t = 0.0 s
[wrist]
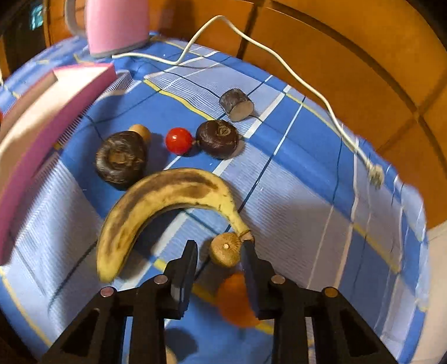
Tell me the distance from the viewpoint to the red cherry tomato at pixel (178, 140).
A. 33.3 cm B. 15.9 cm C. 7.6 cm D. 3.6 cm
B
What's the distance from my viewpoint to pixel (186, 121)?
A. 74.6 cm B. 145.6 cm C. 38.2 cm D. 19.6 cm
D
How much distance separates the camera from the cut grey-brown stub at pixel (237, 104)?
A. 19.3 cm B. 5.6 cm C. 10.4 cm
A
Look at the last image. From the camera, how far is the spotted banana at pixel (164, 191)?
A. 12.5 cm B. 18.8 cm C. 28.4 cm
A
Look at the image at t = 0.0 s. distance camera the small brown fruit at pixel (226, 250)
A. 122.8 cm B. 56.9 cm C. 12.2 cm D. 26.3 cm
C
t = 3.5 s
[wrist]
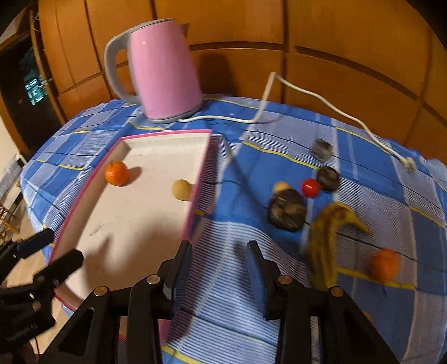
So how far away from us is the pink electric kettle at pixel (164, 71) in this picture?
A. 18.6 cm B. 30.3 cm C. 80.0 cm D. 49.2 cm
B
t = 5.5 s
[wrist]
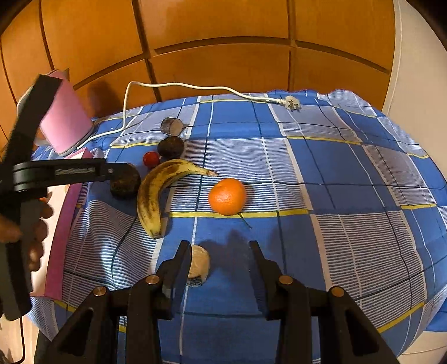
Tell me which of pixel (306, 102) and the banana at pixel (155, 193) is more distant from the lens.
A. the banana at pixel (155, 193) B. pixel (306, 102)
B
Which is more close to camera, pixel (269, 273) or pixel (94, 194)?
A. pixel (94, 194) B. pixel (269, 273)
B
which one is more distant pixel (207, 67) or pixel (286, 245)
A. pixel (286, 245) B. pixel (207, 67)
B
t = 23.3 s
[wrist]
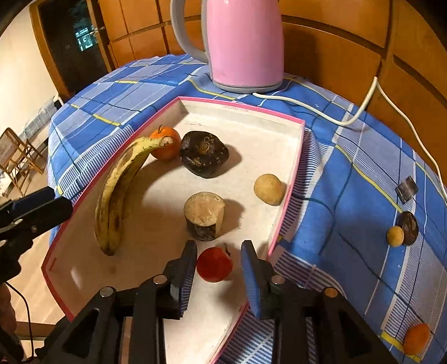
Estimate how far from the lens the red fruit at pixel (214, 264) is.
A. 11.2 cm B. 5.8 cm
A
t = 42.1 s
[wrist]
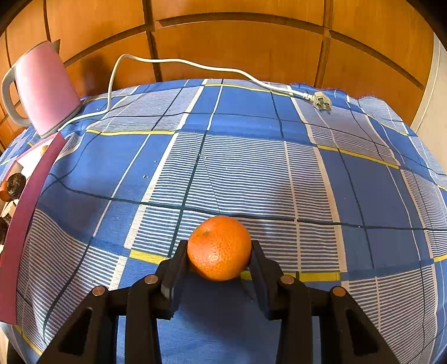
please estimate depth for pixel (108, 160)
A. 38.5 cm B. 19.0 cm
B
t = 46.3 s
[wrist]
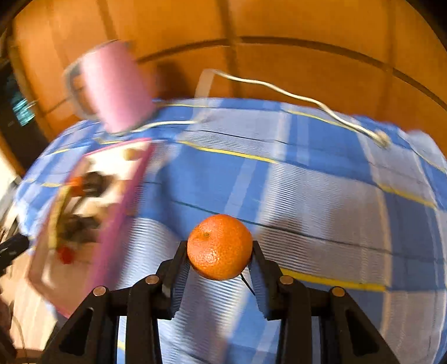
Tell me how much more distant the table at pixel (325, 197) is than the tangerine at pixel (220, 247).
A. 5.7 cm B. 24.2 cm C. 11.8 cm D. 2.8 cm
C
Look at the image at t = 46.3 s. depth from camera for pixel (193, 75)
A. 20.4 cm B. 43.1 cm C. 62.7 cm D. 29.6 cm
B
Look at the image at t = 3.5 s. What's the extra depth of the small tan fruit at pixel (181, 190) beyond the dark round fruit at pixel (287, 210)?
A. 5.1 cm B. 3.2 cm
B
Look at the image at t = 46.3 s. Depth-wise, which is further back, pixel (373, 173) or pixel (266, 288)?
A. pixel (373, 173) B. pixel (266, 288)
A
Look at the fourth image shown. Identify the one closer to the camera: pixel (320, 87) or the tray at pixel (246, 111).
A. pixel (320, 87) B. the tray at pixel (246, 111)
B
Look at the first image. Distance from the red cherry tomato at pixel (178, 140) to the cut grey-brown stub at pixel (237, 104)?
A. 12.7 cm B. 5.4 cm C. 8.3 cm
C
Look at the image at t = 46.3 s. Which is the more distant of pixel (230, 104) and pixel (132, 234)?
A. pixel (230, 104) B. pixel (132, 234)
A
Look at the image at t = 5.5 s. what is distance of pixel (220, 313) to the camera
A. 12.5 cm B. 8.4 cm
A
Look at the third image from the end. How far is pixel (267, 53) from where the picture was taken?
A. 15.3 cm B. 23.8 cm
B
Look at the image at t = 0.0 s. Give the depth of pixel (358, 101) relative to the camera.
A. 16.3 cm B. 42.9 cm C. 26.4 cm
C
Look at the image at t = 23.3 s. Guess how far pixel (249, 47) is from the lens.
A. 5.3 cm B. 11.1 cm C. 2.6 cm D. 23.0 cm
D
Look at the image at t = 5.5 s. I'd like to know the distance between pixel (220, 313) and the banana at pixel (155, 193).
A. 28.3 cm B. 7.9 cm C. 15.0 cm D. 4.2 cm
C
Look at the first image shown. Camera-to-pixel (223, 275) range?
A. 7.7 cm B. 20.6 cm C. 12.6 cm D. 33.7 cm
C
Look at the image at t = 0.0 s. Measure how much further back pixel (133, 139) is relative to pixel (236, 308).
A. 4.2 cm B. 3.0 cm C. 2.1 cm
A
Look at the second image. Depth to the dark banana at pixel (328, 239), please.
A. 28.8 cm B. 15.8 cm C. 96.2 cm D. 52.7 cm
B
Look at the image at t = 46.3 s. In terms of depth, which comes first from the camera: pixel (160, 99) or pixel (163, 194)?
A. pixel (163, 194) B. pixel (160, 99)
A
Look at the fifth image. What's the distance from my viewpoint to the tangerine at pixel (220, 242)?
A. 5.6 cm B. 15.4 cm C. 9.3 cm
C
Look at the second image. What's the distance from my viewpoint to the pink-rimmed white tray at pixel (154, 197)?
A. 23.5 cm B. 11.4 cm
A
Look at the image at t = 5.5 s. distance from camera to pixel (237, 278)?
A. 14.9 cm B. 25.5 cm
A
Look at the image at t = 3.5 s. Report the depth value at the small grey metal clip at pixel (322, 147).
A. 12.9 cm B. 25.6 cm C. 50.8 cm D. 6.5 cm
B
